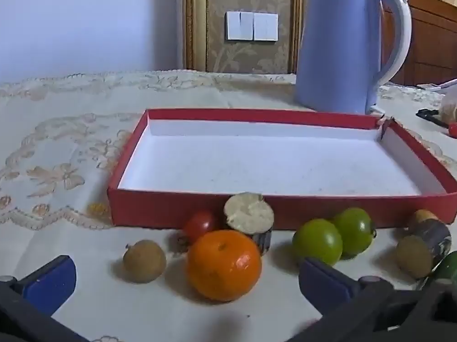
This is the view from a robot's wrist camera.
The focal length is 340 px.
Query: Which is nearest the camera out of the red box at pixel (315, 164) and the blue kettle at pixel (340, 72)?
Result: red box
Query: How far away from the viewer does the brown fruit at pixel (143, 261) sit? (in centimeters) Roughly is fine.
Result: 20
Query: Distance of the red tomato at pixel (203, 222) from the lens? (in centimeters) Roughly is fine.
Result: 23
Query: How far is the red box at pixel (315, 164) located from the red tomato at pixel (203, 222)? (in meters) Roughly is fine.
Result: 0.18
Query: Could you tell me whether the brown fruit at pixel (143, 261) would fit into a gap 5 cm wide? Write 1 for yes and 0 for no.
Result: 1
